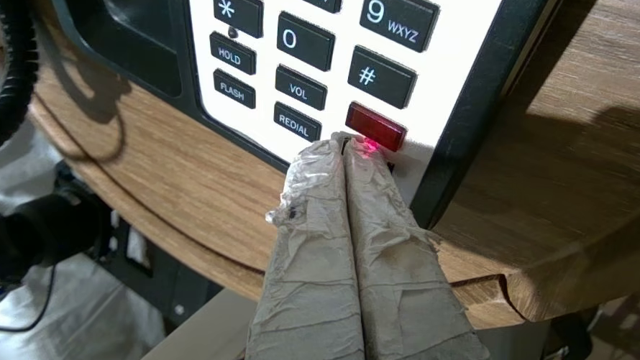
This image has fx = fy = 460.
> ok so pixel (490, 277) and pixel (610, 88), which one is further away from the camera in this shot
pixel (490, 277)
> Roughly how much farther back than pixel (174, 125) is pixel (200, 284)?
35.1 centimeters
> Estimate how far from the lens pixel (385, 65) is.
9.9 centimeters
